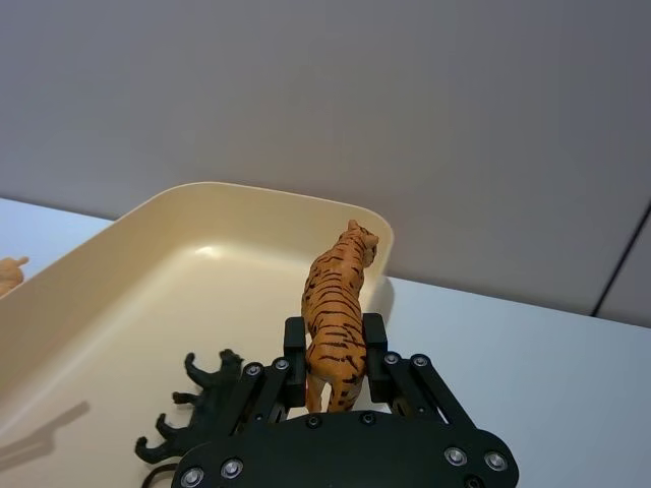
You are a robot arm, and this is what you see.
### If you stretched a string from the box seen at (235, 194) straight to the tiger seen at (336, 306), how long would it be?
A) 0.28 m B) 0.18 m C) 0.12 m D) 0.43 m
A

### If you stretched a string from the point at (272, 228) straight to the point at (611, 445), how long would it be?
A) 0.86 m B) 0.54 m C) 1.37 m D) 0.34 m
D

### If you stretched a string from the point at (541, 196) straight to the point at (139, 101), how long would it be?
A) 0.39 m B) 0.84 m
A

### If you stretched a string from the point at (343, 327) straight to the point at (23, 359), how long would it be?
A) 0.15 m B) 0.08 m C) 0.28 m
C

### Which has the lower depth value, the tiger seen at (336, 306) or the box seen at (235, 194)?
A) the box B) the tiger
B

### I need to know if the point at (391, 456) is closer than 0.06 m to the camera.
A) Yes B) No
B

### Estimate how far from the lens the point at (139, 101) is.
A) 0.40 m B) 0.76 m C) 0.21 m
A

